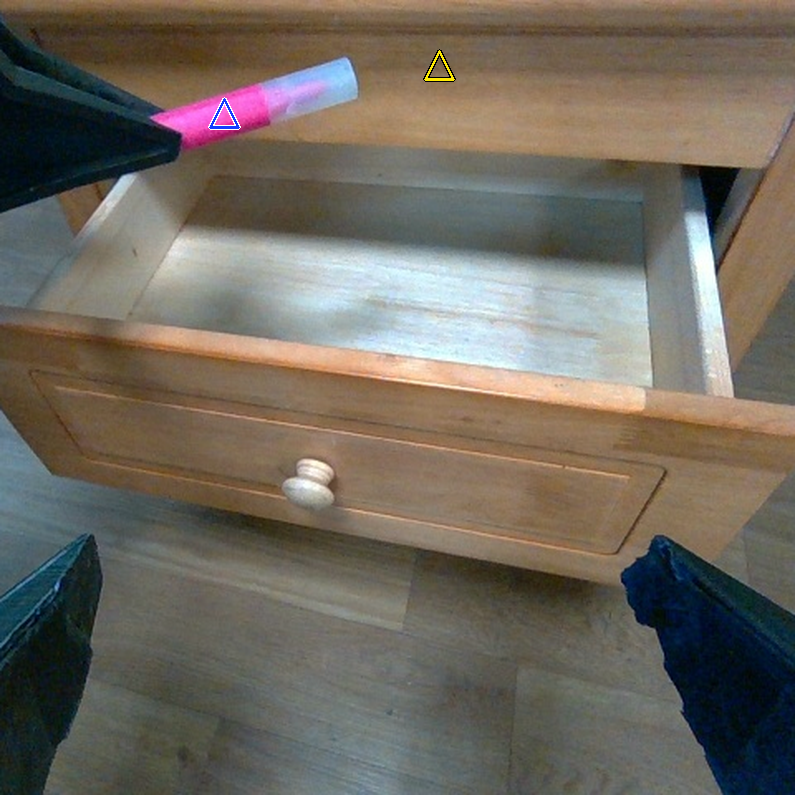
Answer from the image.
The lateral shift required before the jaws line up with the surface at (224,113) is 38 millimetres left.
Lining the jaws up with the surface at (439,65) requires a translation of 55 millimetres right and 54 millimetres up.
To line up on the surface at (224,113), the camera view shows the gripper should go up.
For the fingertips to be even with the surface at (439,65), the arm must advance 276 millimetres.
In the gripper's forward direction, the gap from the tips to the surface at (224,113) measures 188 millimetres.
